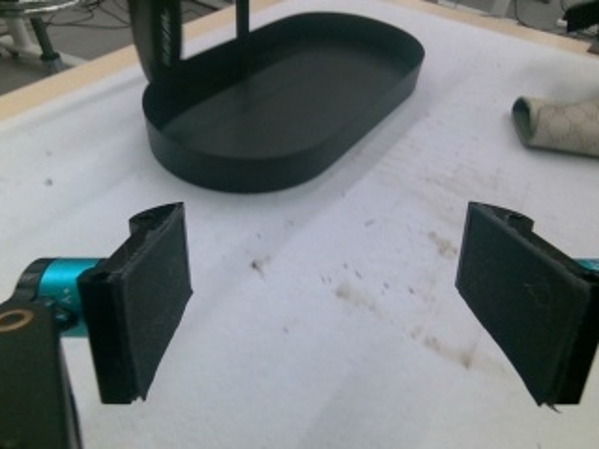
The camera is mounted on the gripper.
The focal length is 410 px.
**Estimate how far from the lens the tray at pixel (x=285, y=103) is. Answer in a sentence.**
Its depth is about 36.8 cm.

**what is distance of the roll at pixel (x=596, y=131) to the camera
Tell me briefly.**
Roughly 32.7 cm.

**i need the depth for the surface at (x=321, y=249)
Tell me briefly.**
Maybe 24.7 cm.

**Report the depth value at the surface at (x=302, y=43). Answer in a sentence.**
That's 44.7 cm.

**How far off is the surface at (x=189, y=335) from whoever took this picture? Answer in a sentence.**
That's 19.9 cm.

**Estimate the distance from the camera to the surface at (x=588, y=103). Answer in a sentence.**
I'd estimate 34.1 cm.

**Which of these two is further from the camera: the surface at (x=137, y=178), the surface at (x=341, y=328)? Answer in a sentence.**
The surface at (x=137, y=178) is the more distant one.

